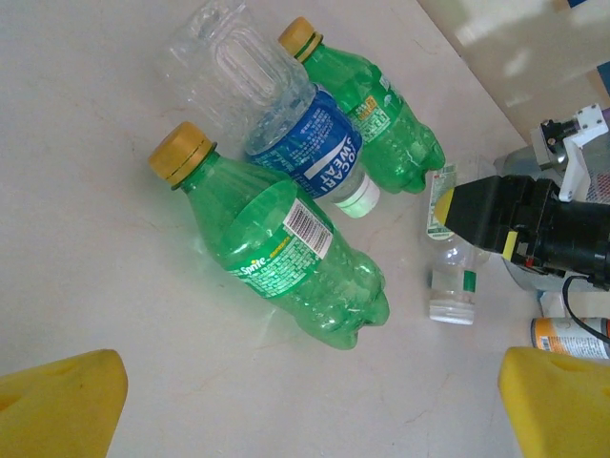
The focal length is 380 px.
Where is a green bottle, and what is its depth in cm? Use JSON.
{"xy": [265, 231], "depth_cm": 18.2}
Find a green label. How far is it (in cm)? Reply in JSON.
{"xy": [379, 109], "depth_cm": 26.8}
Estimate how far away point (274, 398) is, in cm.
23.3
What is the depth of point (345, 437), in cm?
26.6
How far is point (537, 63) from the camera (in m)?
0.576
